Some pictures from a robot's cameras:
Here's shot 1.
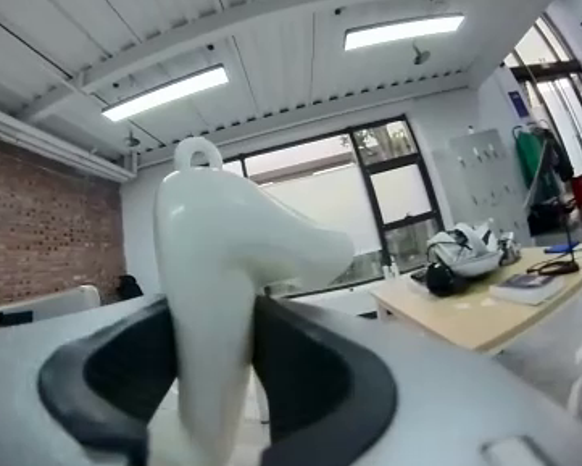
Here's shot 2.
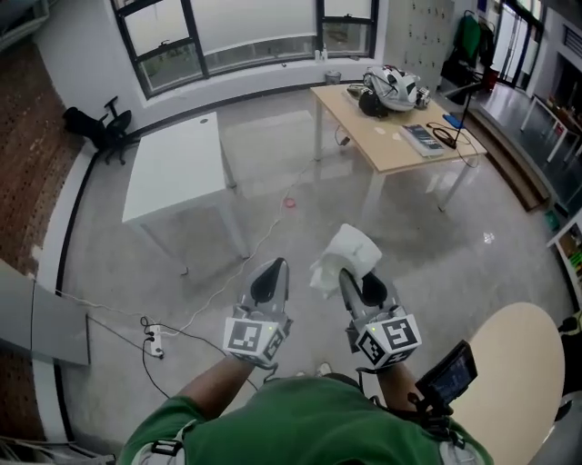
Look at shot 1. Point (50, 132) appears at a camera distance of 1.8 meters.
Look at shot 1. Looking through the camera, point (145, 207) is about 3.2 meters away.
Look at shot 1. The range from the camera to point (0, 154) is 1.2 meters.
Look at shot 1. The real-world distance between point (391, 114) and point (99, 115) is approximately 3.9 meters.
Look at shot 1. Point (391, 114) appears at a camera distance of 3.3 meters.
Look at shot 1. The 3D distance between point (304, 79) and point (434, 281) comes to 2.4 meters.
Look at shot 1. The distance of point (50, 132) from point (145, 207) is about 1.7 meters.
